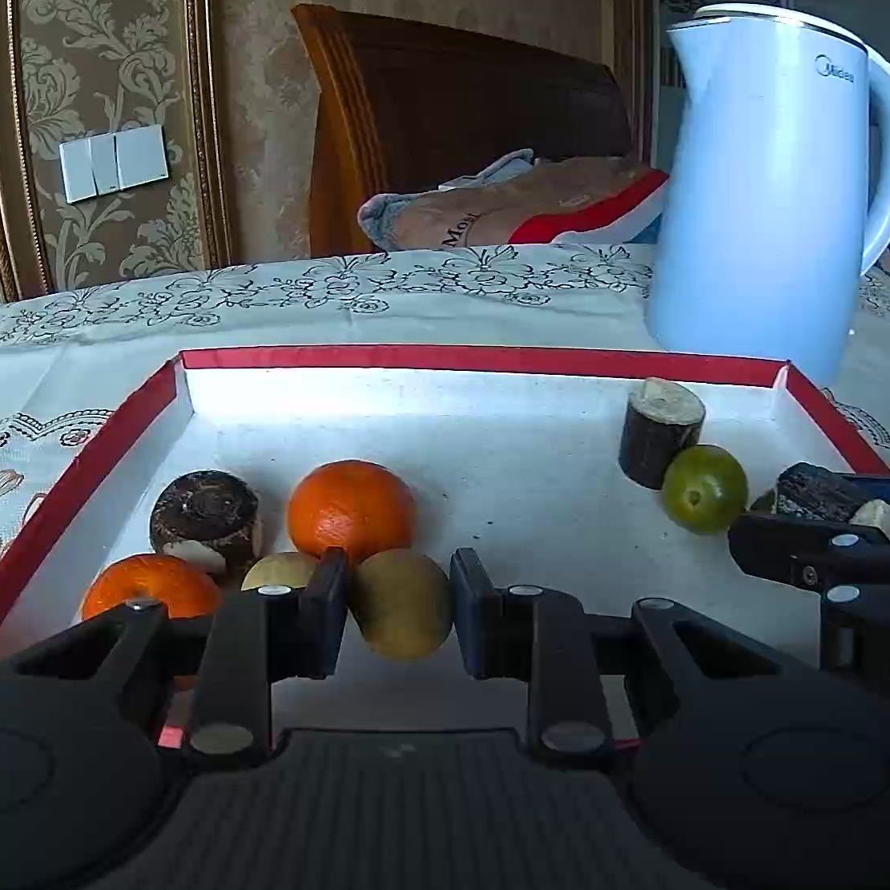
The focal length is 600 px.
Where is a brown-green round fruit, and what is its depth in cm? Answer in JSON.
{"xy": [405, 607], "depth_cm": 13.1}
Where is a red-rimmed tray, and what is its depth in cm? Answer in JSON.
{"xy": [485, 360], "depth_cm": 27.9}
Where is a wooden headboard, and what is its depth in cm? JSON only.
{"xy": [453, 118], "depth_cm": 127.8}
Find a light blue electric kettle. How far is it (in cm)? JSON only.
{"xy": [774, 191], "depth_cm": 27.9}
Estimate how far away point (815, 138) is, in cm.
25.5
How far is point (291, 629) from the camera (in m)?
0.103
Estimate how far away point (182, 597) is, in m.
0.155
